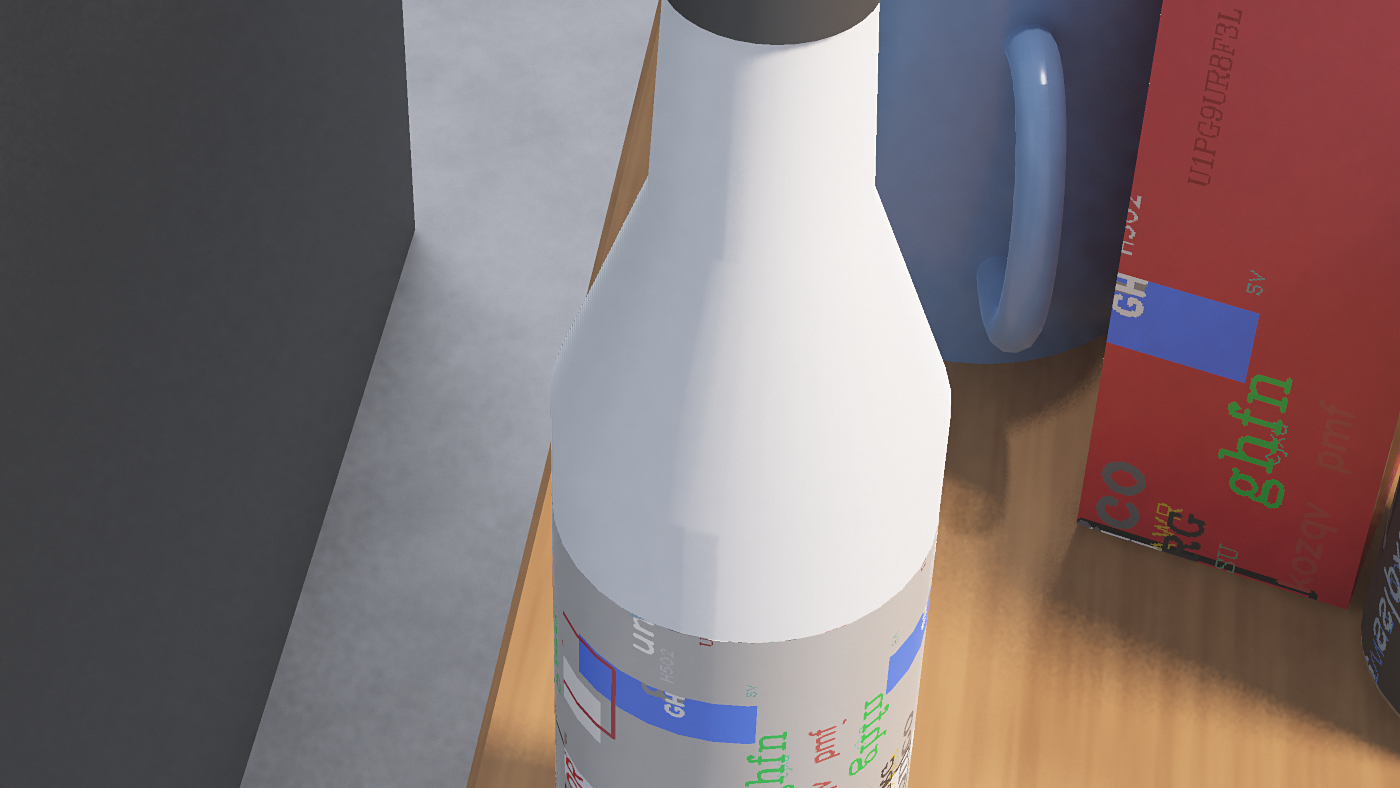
is the mug @ (968, 158) closer than 1000 millimeters to the camera
(Y/N)
Y.
depth of point (939, 442)
Around 432 millimeters.
Find the depth of point (325, 259).
Around 1694 millimeters.
What's the distance to point (811, 683) from the camera position?
Around 444 millimeters.
